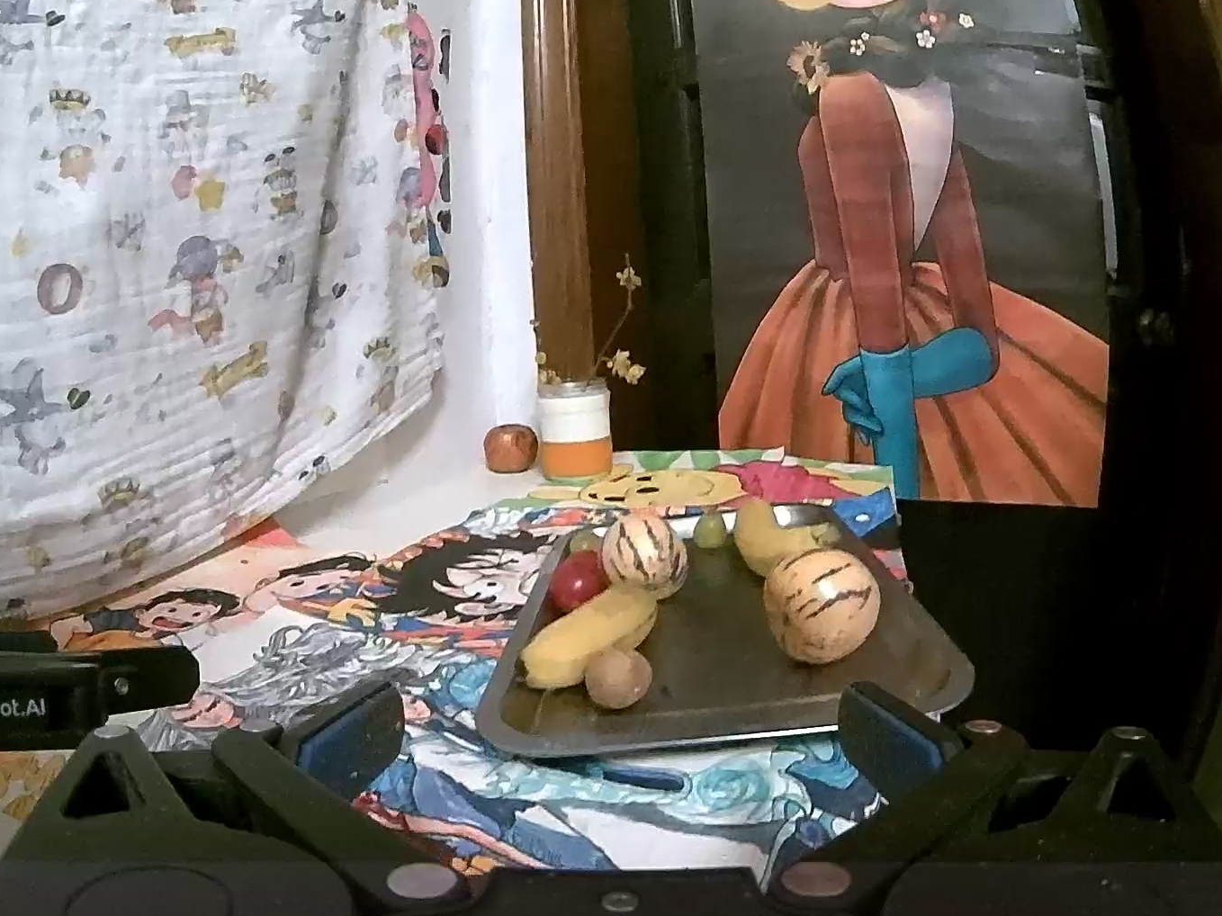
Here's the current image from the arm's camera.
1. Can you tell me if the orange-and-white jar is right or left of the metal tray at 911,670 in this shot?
left
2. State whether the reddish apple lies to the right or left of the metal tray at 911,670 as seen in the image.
left
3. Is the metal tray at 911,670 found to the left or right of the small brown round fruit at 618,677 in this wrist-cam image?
right
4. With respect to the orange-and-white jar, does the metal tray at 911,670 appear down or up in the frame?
down
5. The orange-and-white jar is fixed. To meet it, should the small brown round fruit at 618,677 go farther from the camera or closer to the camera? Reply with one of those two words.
farther
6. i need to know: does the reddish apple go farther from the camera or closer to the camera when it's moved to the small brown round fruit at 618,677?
closer
